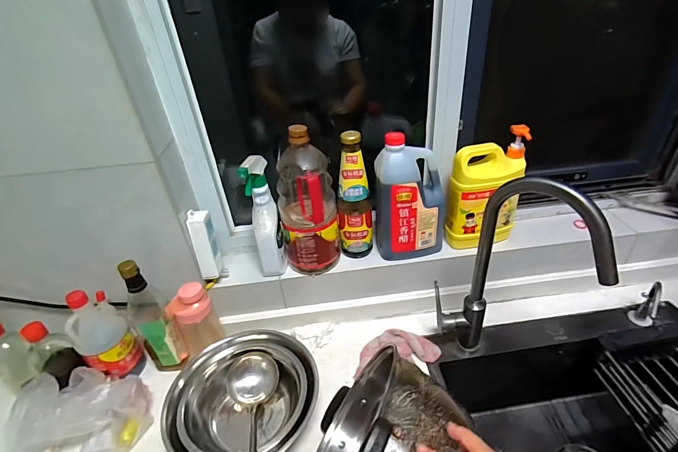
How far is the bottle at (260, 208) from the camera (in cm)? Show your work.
Edges: (249, 155), (276, 275)
Physical size ≈ 23.8 cm
Size in the image = √((276 − 249)² + (275 − 155)²) = 123 px
Focal length ≈ 360 px
Depth = focal length × physical size ÷ size in the image = 360 × 23.8 ÷ 123 = 69.7 cm
